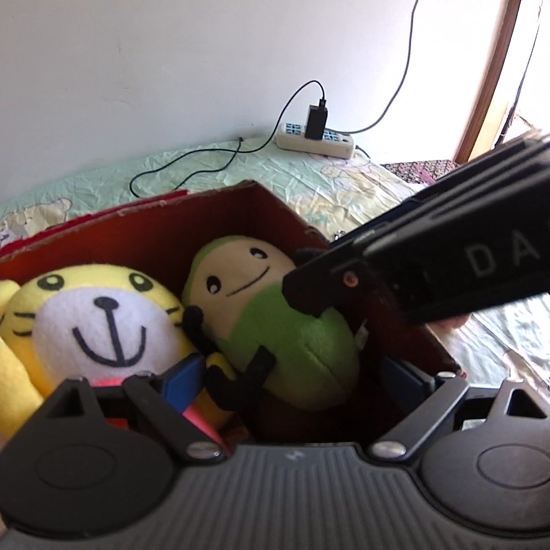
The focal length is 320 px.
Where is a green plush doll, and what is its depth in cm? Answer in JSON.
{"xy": [303, 358], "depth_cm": 14.2}
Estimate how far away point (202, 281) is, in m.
0.17
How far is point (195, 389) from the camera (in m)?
0.12
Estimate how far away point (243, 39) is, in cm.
45.9
